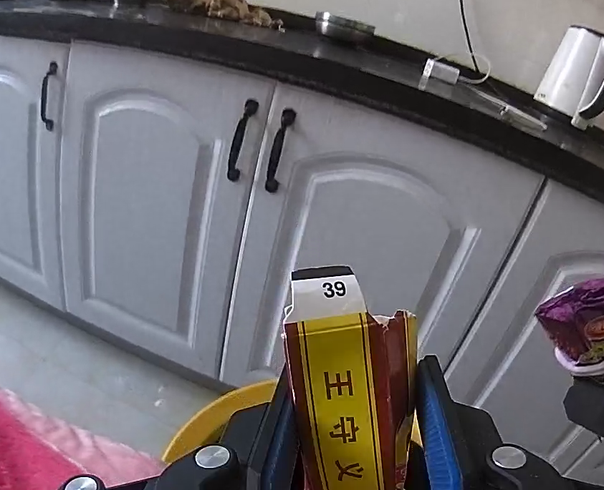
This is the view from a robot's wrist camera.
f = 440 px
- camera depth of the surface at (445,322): 67.2 centimetres
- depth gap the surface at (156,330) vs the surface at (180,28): 29.1 centimetres
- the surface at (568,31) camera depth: 76.7 centimetres
